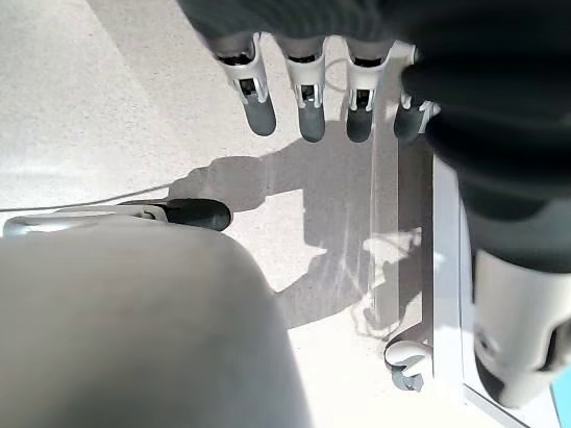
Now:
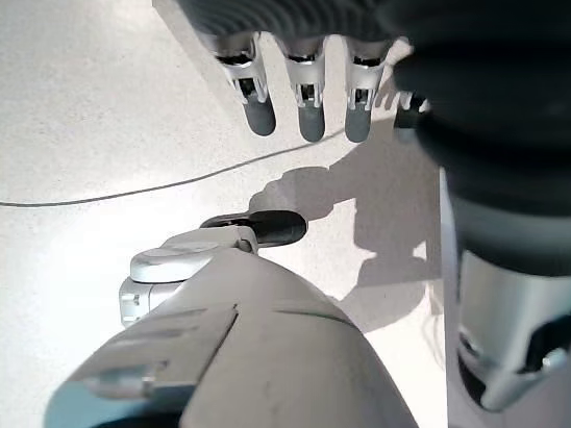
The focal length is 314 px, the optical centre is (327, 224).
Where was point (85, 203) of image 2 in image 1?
out of view
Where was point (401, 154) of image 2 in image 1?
[330, 150]
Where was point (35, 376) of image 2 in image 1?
out of view
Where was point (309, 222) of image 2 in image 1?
[235, 213]
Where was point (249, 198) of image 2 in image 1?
[168, 183]
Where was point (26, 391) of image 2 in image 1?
out of view
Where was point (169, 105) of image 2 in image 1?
[76, 75]
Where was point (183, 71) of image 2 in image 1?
[96, 41]
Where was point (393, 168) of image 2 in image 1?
[321, 162]
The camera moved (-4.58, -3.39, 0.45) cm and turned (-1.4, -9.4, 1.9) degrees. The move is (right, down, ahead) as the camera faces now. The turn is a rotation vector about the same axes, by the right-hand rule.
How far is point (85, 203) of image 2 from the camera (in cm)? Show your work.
In image 1: out of view, so can't triangulate
Estimated depth ≈ 57.1 cm
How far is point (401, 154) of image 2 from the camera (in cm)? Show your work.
In image 1: (330, 150)
Lens distortion: small
Without the rotation = (330, 150) rotated by (1.4, 9.4, -1.9) degrees = (380, 140)
Shift in x = 380 − 401 = -21 px
Pixels from centre = 380 − 327 = 53 px
Depth = (focal length × move right − pixels from centre × move ahead) / shift = (314 × (-4.58) − 53 × 0.45) / (-21) = (-1438.12 − 23.85) / (-21) = -1461.97 / (-21) = 69.6 cm
